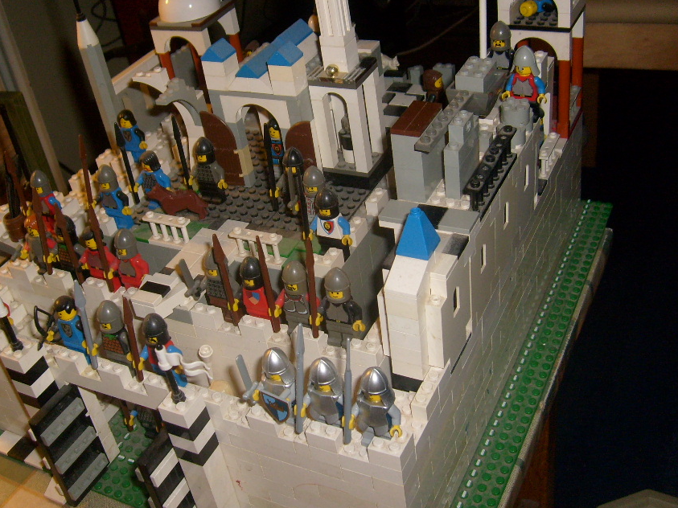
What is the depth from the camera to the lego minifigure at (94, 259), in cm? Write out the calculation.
Edges: (88, 227), (114, 291)
Actual size across the view ≈ 4.2 cm
Apparent size = √((114 − 88)² + (291 − 227)²) = 69 px
Focal length ≈ 830 px
Distance from the camera = focal length × actual size / apparent size = 830 × 4.2 / 69 = 50.5 cm
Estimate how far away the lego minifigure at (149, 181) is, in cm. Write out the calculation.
Edges: (146, 150), (154, 209)
Actual size across the view ≈ 3.9 cm
Apparent size = √((154 − 146)² + (209 − 150)²) = 60 px
Distance from the camera = focal length × actual size / apparent size = 830 × 3.9 / 60 = 54.0 cm
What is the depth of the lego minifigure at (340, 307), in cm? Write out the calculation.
Edges: (330, 269), (349, 339)
Actual size across the view ≈ 3.8 cm
Apparent size = √((349 − 330)² + (339 − 269)²) = 73 px
Distance from the camera = focal length × actual size / apparent size = 830 × 3.8 / 73 = 43.2 cm
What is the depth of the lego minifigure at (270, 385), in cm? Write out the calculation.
Edges: (278, 347), (278, 422)
Actual size across the view ≈ 3.6 cm
Apparent size = 422 − 347 = 75 px
Distance from the camera = focal length × actual size / apparent size = 830 × 3.6 / 75 = 39.8 cm
